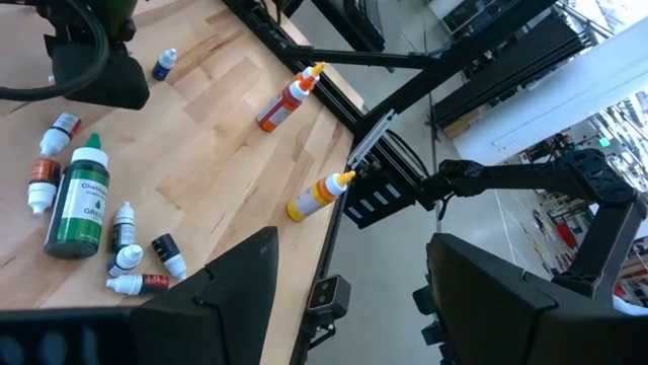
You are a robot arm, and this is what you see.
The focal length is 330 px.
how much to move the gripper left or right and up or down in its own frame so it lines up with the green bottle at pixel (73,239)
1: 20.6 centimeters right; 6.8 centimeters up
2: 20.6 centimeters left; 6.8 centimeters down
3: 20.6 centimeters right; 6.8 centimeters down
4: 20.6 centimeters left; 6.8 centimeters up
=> 2
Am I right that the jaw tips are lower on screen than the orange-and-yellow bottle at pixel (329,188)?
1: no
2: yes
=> 2
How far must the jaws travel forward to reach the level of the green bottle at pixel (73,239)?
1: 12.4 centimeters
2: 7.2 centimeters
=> 1
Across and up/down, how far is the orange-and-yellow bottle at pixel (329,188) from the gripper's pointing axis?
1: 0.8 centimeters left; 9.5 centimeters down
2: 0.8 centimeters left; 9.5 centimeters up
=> 1
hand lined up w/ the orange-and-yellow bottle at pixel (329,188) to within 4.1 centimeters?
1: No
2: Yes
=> 1
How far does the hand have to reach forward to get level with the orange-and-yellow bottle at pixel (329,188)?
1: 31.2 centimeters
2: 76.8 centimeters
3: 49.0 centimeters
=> 1
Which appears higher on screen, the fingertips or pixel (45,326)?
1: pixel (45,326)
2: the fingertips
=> 2
